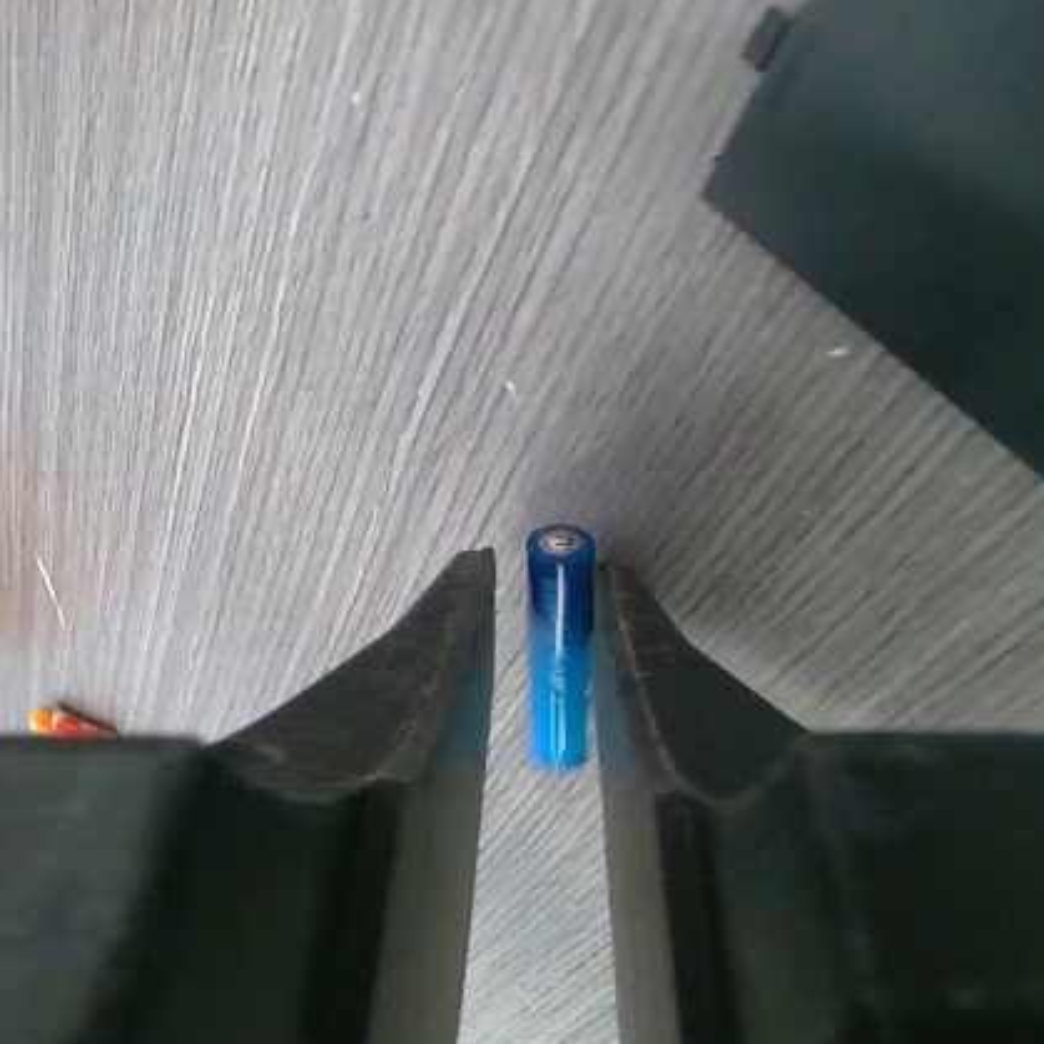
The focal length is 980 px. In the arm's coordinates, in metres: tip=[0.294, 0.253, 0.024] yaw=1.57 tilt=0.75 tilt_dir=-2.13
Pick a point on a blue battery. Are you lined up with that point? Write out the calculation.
Blue battery: pixel (559, 546)
Going straight down, the gripper lands at: (541, 587)
Error right in the picture ≈ 0.003 m
Error up in the picture ≈ 0.008 m
Picture right, in the arm's axes = (cos(yaw), sin(yaw)) = (cos(1.57), sin(1.57)) = (0.001, 1.000)
Picture up, in the arm's axes = (-sin(yaw), cos(yaw)) = (-1.000, 0.001)
Move = error right × picture right + error up × picture up = 0.003 × (0.001, 1.000) + 0.008 × (-1.000, 0.001) = (-0.008, 0.003) m
New position = tip + move = (0.294, 0.253) + (-0.008, 0.003) = (0.286, 0.256) m
Length of the move = √((-0.008)² + 0.003²) = 0.009 m
Lined up (within 0.02 m)? 0.009 < 0.02, so yes
